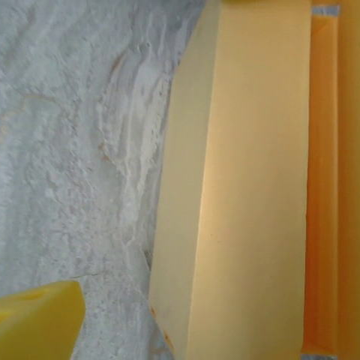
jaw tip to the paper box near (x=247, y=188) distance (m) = 0.034
